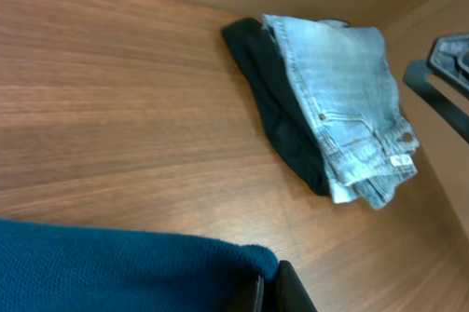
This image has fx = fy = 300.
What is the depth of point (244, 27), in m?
0.417
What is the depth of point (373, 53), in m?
0.496
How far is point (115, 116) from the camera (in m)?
0.298
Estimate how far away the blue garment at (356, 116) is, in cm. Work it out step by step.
Real size ≈ 28.5 cm
Edge pixels: (318, 21), (390, 199)
Size in pixels = √((390 - 318)² + (199 - 21)²) = 192 px
Depth = focal length · real size / size in pixels = 300 · 28.5 / 192 = 44.5 cm
